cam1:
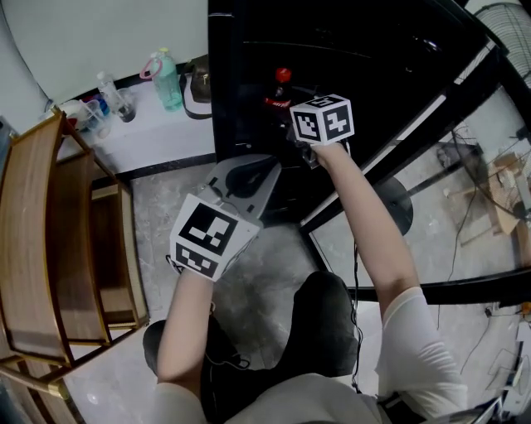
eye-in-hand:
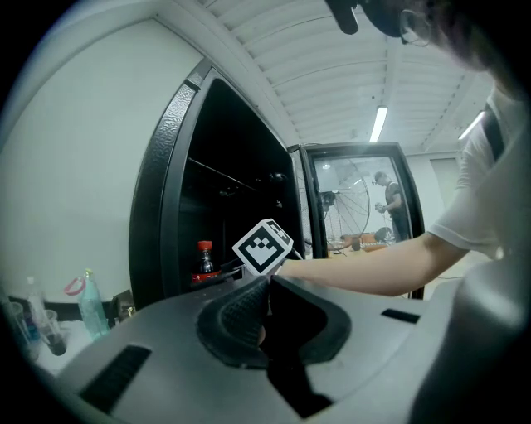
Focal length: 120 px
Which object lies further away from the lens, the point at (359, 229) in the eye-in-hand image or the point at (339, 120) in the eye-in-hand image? the point at (339, 120) in the eye-in-hand image
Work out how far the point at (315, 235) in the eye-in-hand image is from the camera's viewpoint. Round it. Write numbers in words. thirteen inches
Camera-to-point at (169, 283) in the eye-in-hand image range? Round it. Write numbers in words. three inches
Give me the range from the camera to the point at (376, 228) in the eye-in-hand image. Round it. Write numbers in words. fourteen inches
